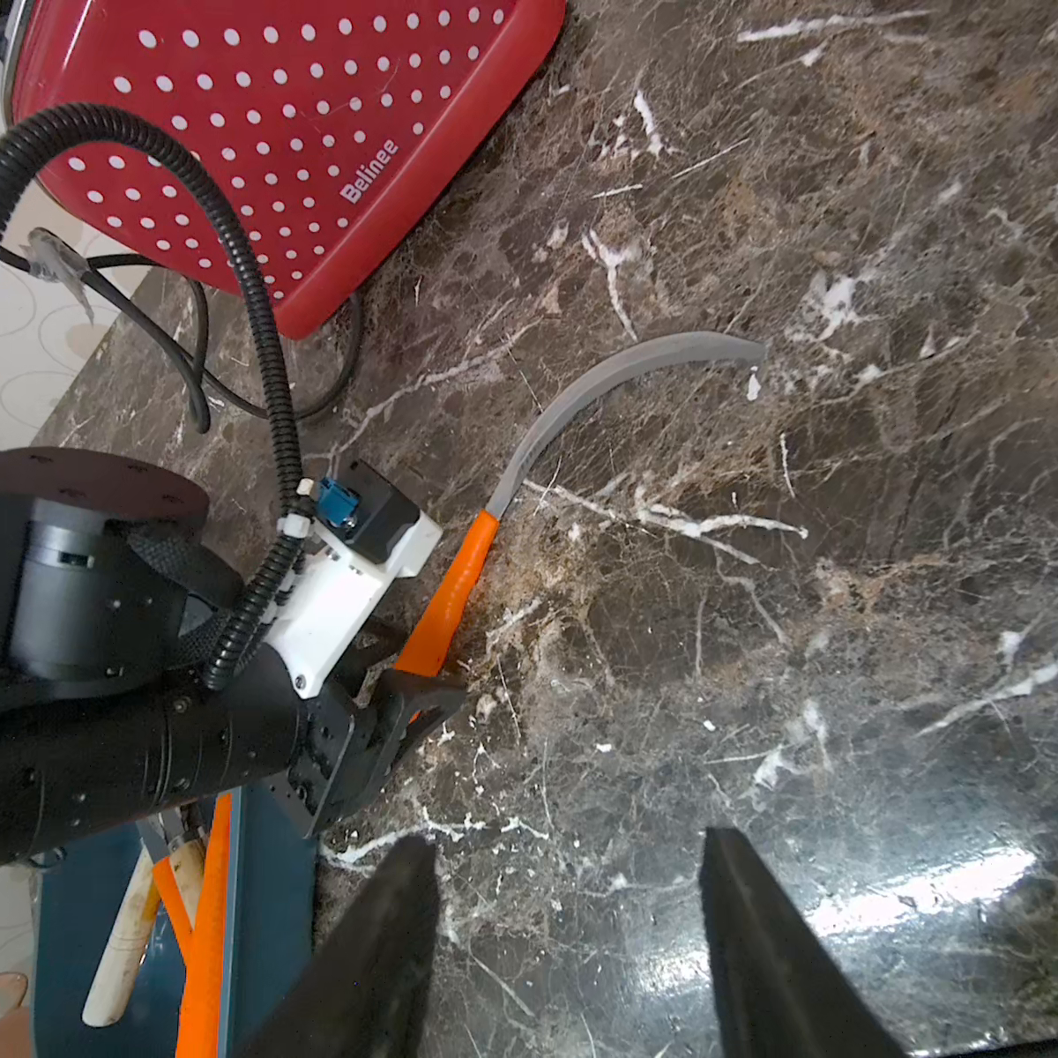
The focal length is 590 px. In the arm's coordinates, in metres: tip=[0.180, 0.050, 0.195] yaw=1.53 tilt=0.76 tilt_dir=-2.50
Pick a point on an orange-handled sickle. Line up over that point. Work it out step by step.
Orange-handled sickle: pixel (692, 346)
Going straight down, the gripper lands at: (799, 692)
Error right in the image ~ -0.045 m
Error up in the image ~ 0.152 m
Image right, in the arm's axes = (cos(yaw), sin(yaw)) = (cos(1.53), sin(1.53)) = (0.041, 0.999)
Image up, in the arm's axes = (-sin(yaw), cos(yaw)) = (-0.999, 0.041)
Move = error right * image right + error up * image up = -0.045 * (0.041, 0.999) + 0.152 * (-0.999, 0.041) = (-0.154, -0.039) m
Target = tip + move = (0.180, 0.050) + (-0.154, -0.039) = (0.026, 0.011) m
Length of the move = sqrt((-0.154)**2 + (-0.039)**2) = 0.159 m
Lined up before moving (within 0.02 m)? 0.159 >= 0.02, so no
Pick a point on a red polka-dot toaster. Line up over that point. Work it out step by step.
Red polka-dot toaster: pixel (334, 108)
Going straight down, the gripper lands at: (799, 692)
Error right in the image ~ -0.208 m
Error up in the image ~ 0.276 m
Image right, in the arm's axes = (cos(yaw), sin(yaw)) = (cos(1.53), sin(1.53)) = (0.041, 0.999)
Image up, in the arm's axes = (-sin(yaw), cos(yaw)) = (-0.999, 0.041)
Move = error right * image right + error up * image up = -0.208 * (0.041, 0.999) + 0.276 * (-0.999, 0.041) = (-0.284, -0.196) m
Target = tip + move = (0.180, 0.050) + (-0.284, -0.196) = (-0.104, -0.146) m
Length of the move = sqrt((-0.284)**2 + (-0.196)**2) = 0.345 m
Lined up before moving (within 0.02 m)? 0.345 >= 0.02, so no
